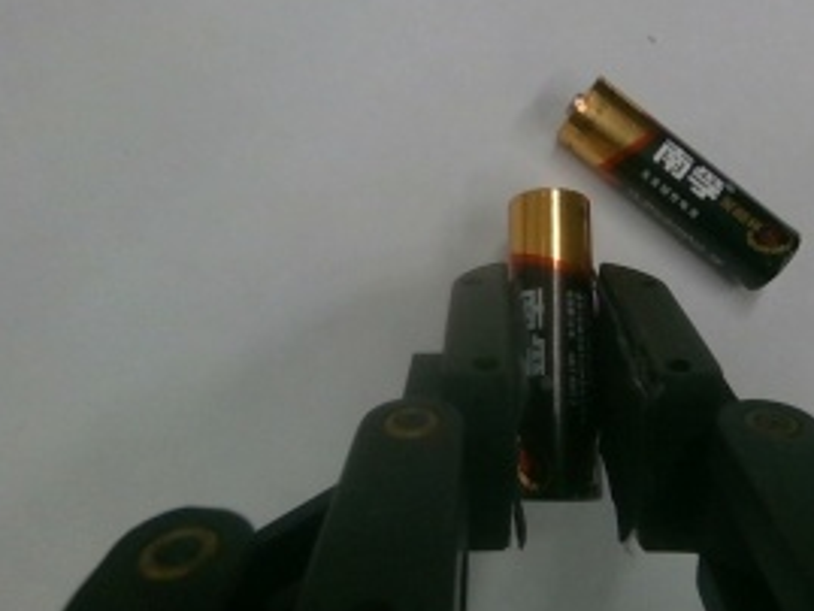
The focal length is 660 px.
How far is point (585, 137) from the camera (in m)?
0.122
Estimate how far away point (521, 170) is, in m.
0.128
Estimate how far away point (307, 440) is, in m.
0.106
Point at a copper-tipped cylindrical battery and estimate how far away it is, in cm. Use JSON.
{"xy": [549, 228], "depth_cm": 9.2}
